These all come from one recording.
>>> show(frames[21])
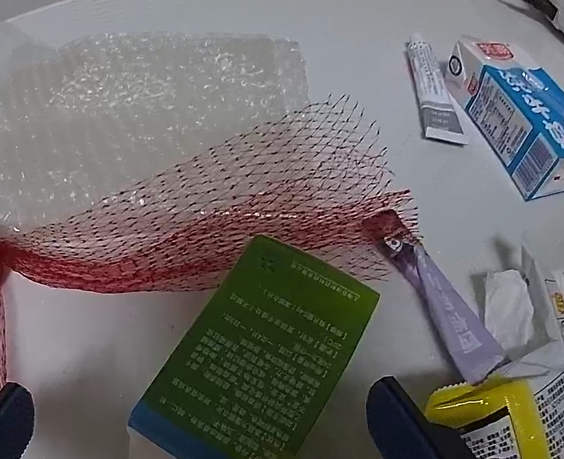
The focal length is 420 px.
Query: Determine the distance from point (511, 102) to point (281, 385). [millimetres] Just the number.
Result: 215
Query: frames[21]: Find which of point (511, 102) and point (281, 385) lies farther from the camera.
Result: point (511, 102)
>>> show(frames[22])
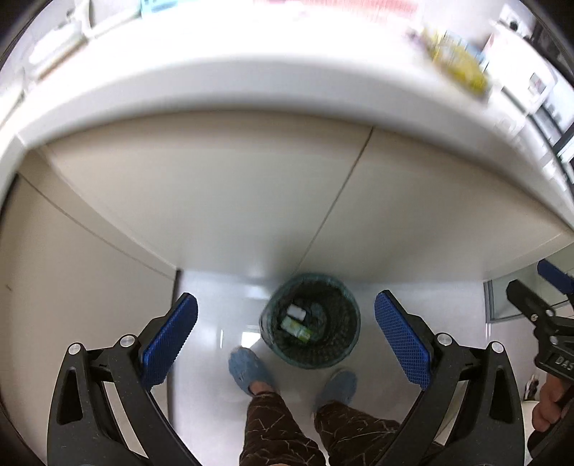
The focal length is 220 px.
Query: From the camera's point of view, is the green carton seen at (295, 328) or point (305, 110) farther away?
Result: green carton seen at (295, 328)
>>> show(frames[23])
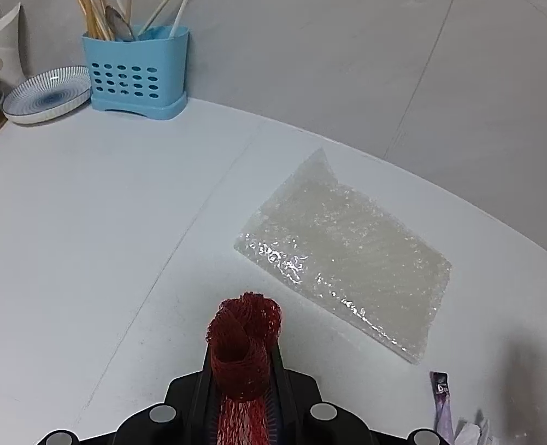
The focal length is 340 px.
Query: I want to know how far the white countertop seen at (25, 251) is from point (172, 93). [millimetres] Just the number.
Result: 307
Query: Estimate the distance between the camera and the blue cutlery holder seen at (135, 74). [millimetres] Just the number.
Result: 430
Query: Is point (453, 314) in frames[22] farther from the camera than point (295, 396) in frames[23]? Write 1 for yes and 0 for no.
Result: 1
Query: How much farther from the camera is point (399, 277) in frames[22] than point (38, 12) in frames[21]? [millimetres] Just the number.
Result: 395
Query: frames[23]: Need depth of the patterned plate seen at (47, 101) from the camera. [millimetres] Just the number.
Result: 479
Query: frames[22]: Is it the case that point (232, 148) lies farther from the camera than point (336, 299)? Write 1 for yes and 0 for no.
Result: 0
